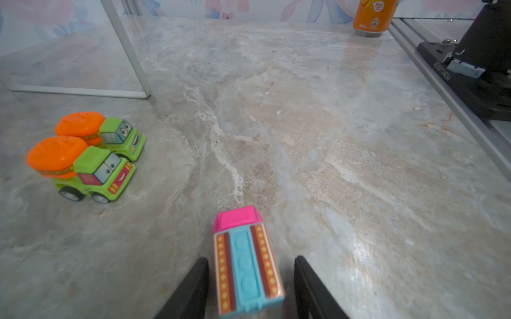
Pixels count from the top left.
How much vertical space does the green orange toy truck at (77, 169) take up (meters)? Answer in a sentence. The green orange toy truck at (77, 169) rises 0.047 m from the tabletop.
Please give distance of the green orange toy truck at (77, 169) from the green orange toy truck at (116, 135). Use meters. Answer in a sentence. The straight-line distance between the green orange toy truck at (77, 169) and the green orange toy truck at (116, 135) is 0.035 m.
